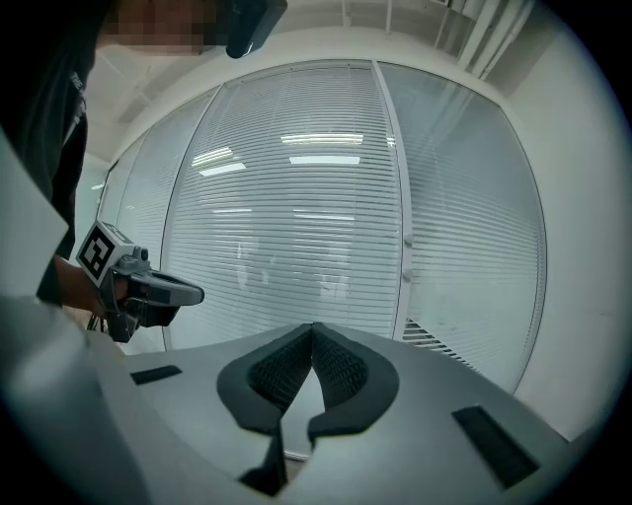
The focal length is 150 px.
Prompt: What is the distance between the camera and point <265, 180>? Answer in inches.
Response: ~21 in.

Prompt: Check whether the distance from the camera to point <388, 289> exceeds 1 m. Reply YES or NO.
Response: NO.

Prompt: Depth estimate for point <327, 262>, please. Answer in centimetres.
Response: ~48 cm.

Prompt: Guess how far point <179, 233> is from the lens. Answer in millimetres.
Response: ~591 mm.

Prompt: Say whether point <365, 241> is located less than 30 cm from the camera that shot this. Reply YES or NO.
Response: NO.

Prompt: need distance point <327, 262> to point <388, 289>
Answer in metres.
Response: ~0.22 m.

